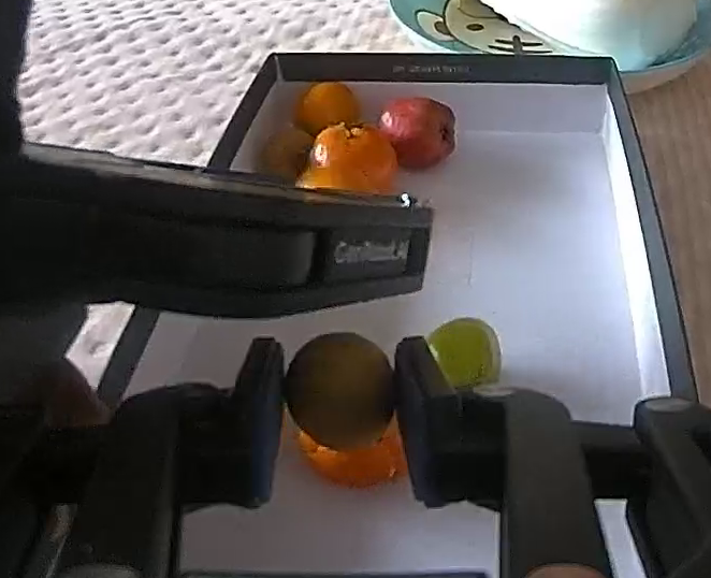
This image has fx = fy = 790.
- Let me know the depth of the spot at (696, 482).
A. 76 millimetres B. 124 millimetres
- A
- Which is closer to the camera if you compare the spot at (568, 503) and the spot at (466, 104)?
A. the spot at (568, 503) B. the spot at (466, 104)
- A
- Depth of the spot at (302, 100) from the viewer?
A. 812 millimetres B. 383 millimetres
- B
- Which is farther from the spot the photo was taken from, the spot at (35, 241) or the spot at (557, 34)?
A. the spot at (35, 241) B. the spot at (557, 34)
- B
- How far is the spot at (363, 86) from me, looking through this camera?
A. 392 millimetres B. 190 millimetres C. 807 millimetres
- A
